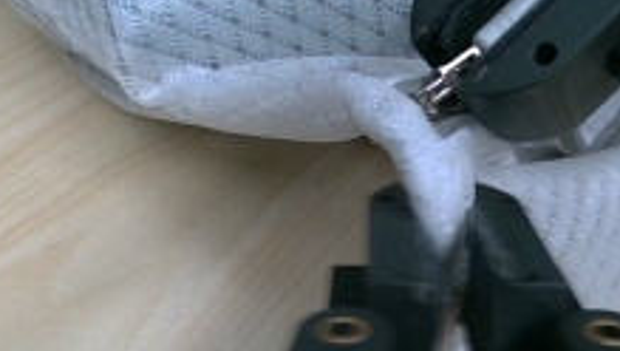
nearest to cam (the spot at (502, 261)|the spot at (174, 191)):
The spot at (502, 261).
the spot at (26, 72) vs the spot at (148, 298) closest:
The spot at (148, 298).
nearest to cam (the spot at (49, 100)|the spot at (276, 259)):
The spot at (276, 259).
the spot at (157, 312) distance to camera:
145 millimetres.
